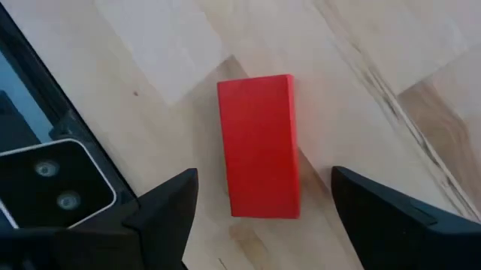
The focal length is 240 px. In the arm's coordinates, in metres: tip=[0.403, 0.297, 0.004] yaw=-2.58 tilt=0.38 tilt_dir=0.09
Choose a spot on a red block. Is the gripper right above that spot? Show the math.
Red block: pixel (259, 146)
Where the gripper would land: (268, 176)
Offset right in the image ≈ -0.002 m
Offset up in the image ≈ 0.015 m
Image right, in the arm's axes = (cos(yaw), sin(yaw)) = (cos(-2.58), sin(-2.58)) = (-0.846, -0.533)
Image up, in the arm's axes = (-sin(yaw), cos(yaw)) = (0.533, -0.846)
Move = offset right × image right + offset up × image up = -0.002 × (-0.846, -0.533) + 0.015 × (0.533, -0.846) = (0.010, -0.012) m
New position = tip + move = (0.403, 0.297) + (0.010, -0.012) = (0.413, 0.285) m
Length of the move = √(0.010² + (-0.012)²) = 0.016 m
Lined up (within 0.02 m)? 0.016 < 0.02, so yes
